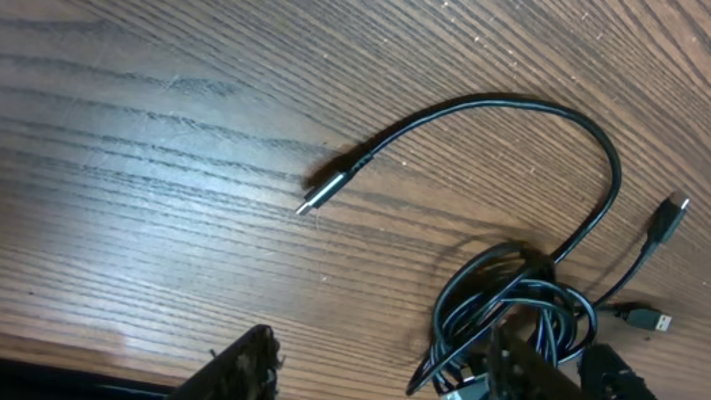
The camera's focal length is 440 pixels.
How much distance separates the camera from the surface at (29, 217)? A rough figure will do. ~21 cm
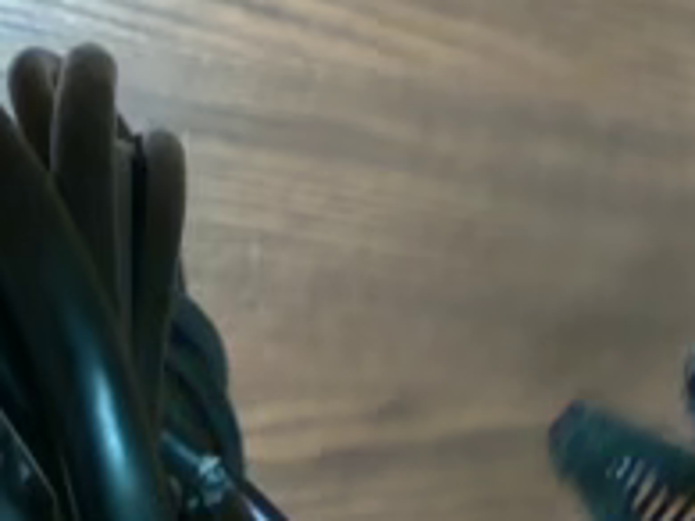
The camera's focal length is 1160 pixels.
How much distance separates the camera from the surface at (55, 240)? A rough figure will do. ~8 cm
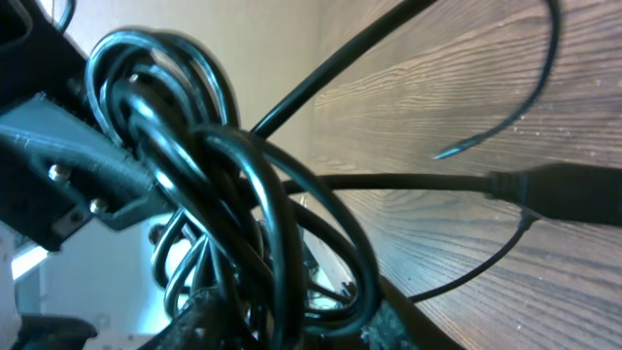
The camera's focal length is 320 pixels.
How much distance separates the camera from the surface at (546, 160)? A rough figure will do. ~23 cm
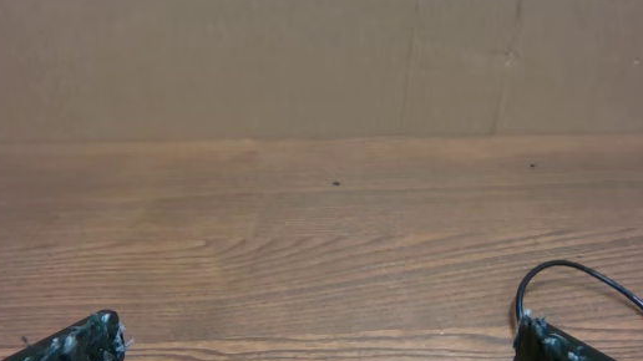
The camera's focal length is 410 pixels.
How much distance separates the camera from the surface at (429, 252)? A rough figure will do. ~38 cm
